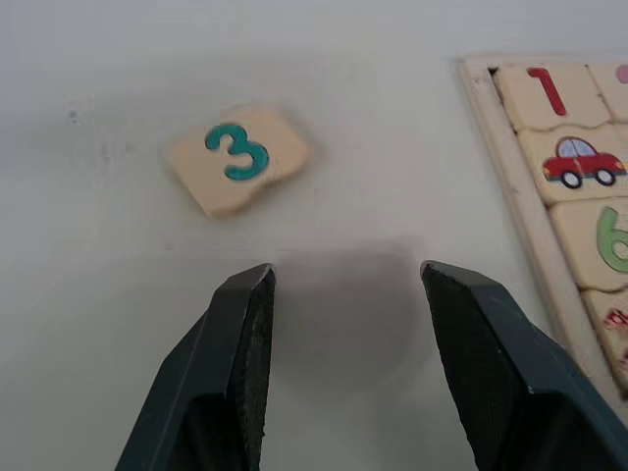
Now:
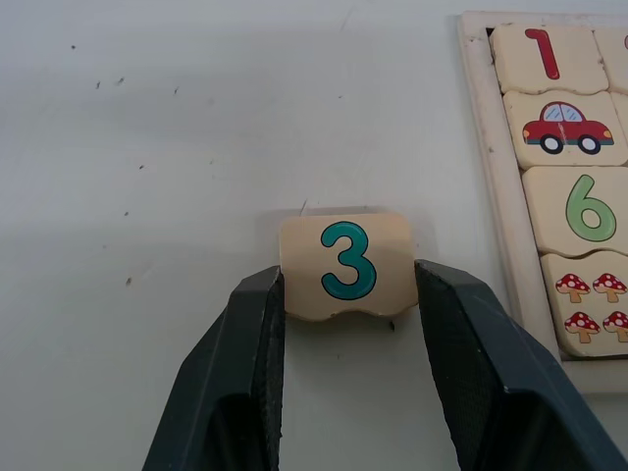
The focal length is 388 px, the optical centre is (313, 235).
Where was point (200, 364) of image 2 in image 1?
on the gripper
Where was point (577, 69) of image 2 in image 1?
[580, 103]
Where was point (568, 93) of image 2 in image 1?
[576, 128]
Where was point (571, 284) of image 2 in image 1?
[617, 319]
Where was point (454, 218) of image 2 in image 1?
[490, 262]
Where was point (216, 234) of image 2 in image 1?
hidden
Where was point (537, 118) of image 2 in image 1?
[553, 154]
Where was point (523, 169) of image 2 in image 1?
[549, 206]
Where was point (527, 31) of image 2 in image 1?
[529, 70]
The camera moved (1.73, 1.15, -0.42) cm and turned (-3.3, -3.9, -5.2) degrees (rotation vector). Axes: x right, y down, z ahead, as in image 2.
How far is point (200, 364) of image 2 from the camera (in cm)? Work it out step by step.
In image 1: it moves with the camera, so can't triangulate
Depth by eye ≈ 6.4 cm
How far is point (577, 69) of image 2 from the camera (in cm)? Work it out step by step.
In image 1: (580, 103)
Lens distortion: small
Without the rotation = (580, 103) rotated by (3.3, 3.9, 5.2) degrees = (640, 98)
Disparity in x = 640 - 577 = 63 px
Pixels from centre = 640 - 313 = 327 px
Depth = (focal length · move right - pixels from centre · move ahead) / disparity = (388 · 1.73 - 327 · (-0.42)) / 63 = (671.24 - (-137.34)) / 63 = 808.58 / 63 = 12.8 cm
